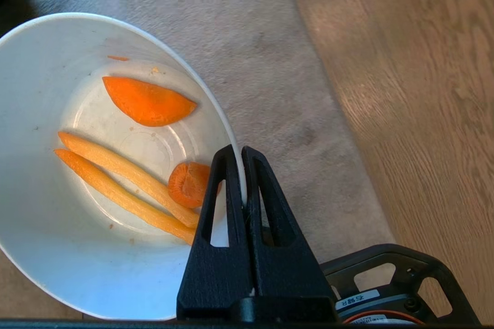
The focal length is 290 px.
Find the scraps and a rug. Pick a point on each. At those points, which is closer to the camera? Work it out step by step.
Scraps: pixel (146, 101), depth ≈ 13.5 cm
Rug: pixel (269, 60), depth ≈ 70.0 cm
Depths: 13.5 < 70.0
Closer to the camera: scraps
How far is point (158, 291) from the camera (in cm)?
13.3
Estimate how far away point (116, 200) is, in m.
0.153
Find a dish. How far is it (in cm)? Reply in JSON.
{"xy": [27, 192], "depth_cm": 14.2}
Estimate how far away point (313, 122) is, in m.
0.712
